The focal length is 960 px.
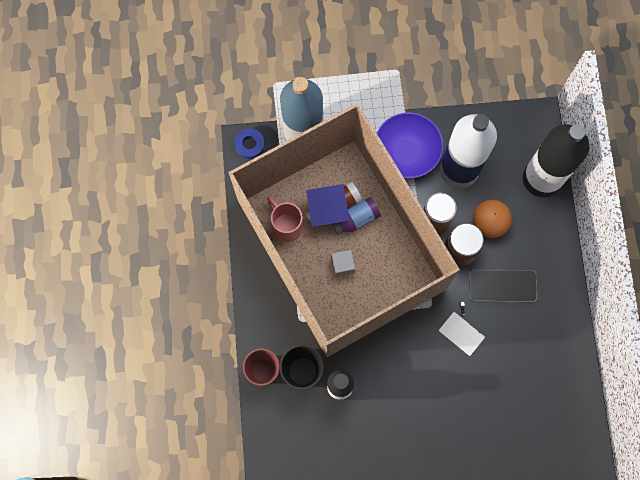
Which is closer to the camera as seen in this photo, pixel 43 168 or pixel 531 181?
pixel 531 181

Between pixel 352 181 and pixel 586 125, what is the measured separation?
20.34 inches

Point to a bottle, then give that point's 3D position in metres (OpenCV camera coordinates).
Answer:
(556,160), at (0.471, -0.158, 1.919)

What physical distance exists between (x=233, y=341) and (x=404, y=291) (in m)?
0.933

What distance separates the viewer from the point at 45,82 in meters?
3.088

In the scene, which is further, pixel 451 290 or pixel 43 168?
pixel 43 168

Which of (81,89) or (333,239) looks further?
(81,89)

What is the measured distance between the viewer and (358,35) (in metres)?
3.117

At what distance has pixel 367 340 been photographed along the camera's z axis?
2.076m

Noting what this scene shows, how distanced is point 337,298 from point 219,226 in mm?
963

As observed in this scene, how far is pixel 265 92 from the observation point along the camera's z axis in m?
3.075

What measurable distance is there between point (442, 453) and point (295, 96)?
80.2 centimetres

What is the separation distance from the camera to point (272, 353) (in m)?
1.993

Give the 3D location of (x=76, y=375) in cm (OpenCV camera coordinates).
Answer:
(-72.7, 40.5, 287.4)

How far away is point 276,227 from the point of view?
2127 millimetres

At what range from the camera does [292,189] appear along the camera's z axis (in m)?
2.151

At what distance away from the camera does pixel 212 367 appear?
2877 mm

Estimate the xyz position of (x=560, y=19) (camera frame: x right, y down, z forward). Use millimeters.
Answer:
(781, -716, 3125)
